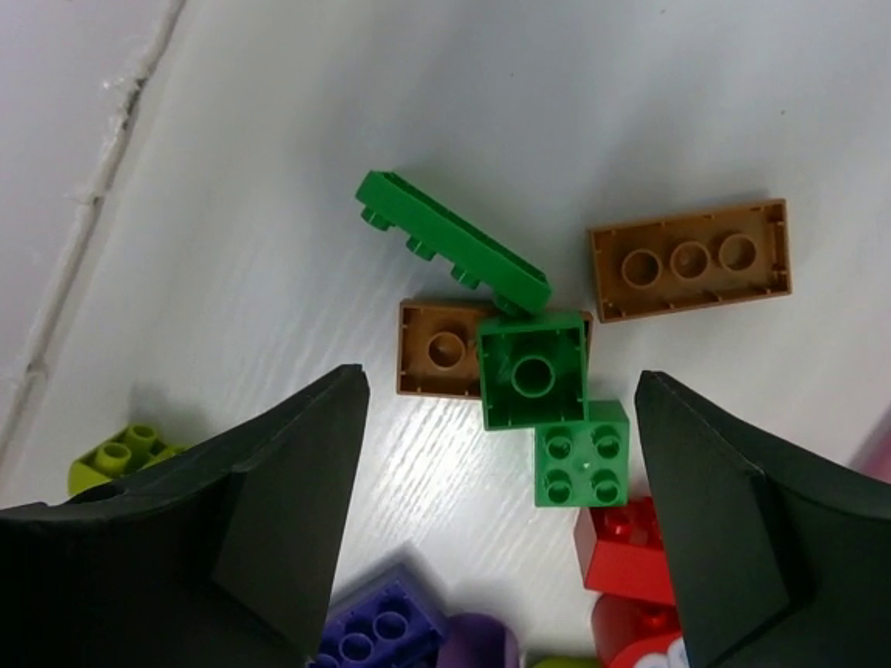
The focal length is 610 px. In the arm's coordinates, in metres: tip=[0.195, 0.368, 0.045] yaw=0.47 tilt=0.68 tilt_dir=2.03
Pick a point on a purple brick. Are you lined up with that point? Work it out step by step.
Purple brick: pixel (391, 625)
Going straight down, the gripper lands at: (495, 353)
Error right in the image ≈ -0.040 m
Error up in the image ≈ -0.112 m
Image right, in the arm's axes = (cos(yaw), sin(yaw)) = (cos(0.47), sin(0.47)) = (0.892, 0.453)
Image up, in the arm's axes = (-sin(yaw), cos(yaw)) = (-0.453, 0.892)
Move = error right × image right + error up × image up = -0.040 × (0.892, 0.453) + (-0.112) × (-0.453, 0.892) = (0.015, -0.118) m
New position = tip + move = (0.195, 0.368) + (0.015, -0.118) = (0.210, 0.250) m
Length of the move = √(0.015² + (-0.118)²) = 0.119 m
Lined up (within 0.02 m)? 0.119 ≥ 0.02, so no
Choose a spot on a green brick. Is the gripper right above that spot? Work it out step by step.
Green brick: pixel (580, 457)
Going straight down, the gripper lands at: (495, 353)
Error right in the image ≈ 0.028 m
Error up in the image ≈ -0.040 m
Image right, in the arm's axes = (cos(yaw), sin(yaw)) = (cos(0.47), sin(0.47)) = (0.892, 0.453)
Image up, in the arm's axes = (-sin(yaw), cos(yaw)) = (-0.453, 0.892)
Move = error right × image right + error up × image up = 0.028 × (0.892, 0.453) + (-0.040) × (-0.453, 0.892) = (0.043, -0.023) m
New position = tip + move = (0.195, 0.368) + (0.043, -0.023) = (0.238, 0.345) m
Length of the move = √(0.043² + (-0.023)²) = 0.049 m
Lined up (within 0.02 m)? 0.049 ≥ 0.02, so no
